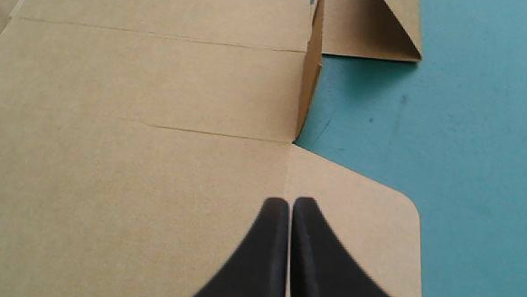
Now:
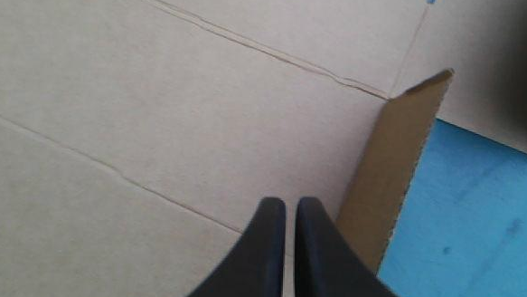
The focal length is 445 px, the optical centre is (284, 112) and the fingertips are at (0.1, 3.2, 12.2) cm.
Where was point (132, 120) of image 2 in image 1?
[146, 94]
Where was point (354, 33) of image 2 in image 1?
[276, 25]
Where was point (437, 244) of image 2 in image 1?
[364, 118]
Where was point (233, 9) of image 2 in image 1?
[197, 28]
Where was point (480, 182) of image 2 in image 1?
[374, 81]
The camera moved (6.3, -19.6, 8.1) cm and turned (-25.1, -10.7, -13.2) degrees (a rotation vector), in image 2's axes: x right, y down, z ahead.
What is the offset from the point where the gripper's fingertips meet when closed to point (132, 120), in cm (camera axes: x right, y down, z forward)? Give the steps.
In image 1: (146, 94)
Lens distortion: small
Corrected for the turn = (146, 94) rotated by (25.1, 10.7, 13.2) degrees = (254, -139)
Parallax in y = -139 - 120 = -259 px
Pixels from centre = -139 - 112 = -251 px
Depth = (focal length * move down - pixels from centre * move ahead) / parallax = (445 * (-19.6) - (-251) * 8.1) / (-259) = (-8722 - (-2033.1)) / (-259) = -6688.9 / (-259) = 25.8 cm
Right of the camera = (x - centre x) * depth / focal length = (132 - 284) * 25.8 / 445 = -8.8 cm
Down from the camera = (y - centre y) * depth / focal length = (120 - 112) * 25.8 / 445 = 0.5 cm
From the fingertips = (right, down, depth) - fingertips = (-8.8, 0.5, 25.8) - (0.1, 3.2, 12.2) = (-8.9, -2.7, 13.6) cm
If I closed now, would that point be between the fingertips? no
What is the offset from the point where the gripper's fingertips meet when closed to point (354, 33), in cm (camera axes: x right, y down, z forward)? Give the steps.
In image 1: (276, 25)
Lens distortion: small
Corrected for the turn = (276, 25) rotated by (25.1, 10.7, 13.2) degrees = (420, -205)
Parallax in y = -205 - 33 = -238 px
Pixels from centre = -205 - 112 = -317 px
Depth = (focal length * move down - pixels from centre * move ahead) / parallax = (445 * (-19.6) - (-317) * 8.1) / (-238) = (-8722 - (-2567.7)) / (-238) = -6154.3 / (-238) = 25.9 cm
Right of the camera = (x - centre x) * depth / focal length = (354 - 284) * 25.9 / 445 = 4.1 cm
Down from the camera = (y - centre y) * depth / focal length = (33 - 112) * 25.9 / 445 = -4.6 cm
From the fingertips = (right, down, depth) - fingertips = (4.1, -4.6, 25.9) - (0.1, 3.2, 12.2) = (4.0, -7.8, 13.7) cm
If I closed now, would that point be between the fingertips? no
